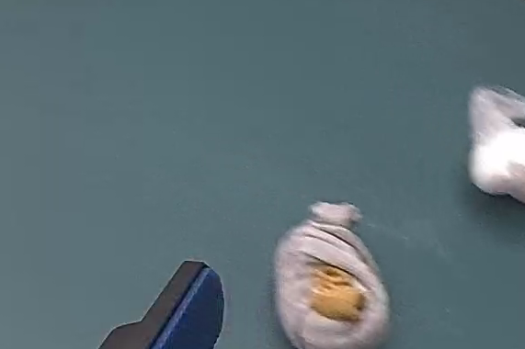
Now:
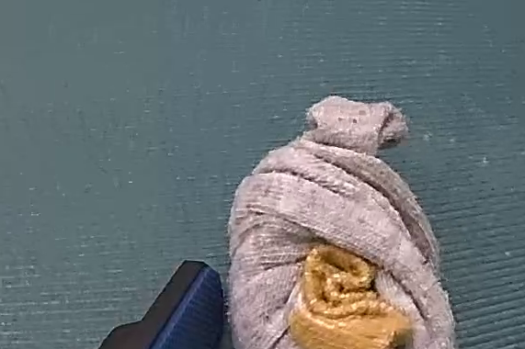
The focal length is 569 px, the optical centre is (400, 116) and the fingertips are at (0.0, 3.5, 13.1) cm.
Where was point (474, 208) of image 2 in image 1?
[414, 279]
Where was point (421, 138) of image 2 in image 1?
[370, 226]
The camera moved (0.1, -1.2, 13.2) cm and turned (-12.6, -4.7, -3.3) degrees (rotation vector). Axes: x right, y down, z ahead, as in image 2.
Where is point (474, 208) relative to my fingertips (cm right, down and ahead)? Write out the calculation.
Same point in image 1: (414, 279)
Lens distortion: too large to triangulate
Depth by eye ≈ 15.1 cm
Right of the camera = (x - centre x) × depth / focal length = (474 - 400) × 15.1 / 569 = 2.0 cm
Down from the camera = (y - centre y) × depth / focal length = (208 - 116) × 15.1 / 569 = 2.4 cm
From the fingertips = (right, down, depth) - fingertips = (2.0, 2.4, 15.1) - (0.0, 3.5, 13.1) = (2.0, -1.1, 2.0) cm
Would closing now pinch that exact spot? no
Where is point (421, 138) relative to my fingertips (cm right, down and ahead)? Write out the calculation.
Same point in image 1: (370, 226)
Lens distortion: too large to triangulate
Depth by eye ≈ 15.9 cm
Right of the camera = (x - centre x) × depth / focal length = (421 - 400) × 15.9 / 569 = 0.6 cm
Down from the camera = (y - centre y) × depth / focal length = (138 - 116) × 15.9 / 569 = 0.6 cm
From the fingertips = (right, down, depth) - fingertips = (0.6, 0.6, 15.9) - (0.0, 3.5, 13.1) = (0.6, -2.9, 2.8) cm
Would closing now pinch that exact spot? no
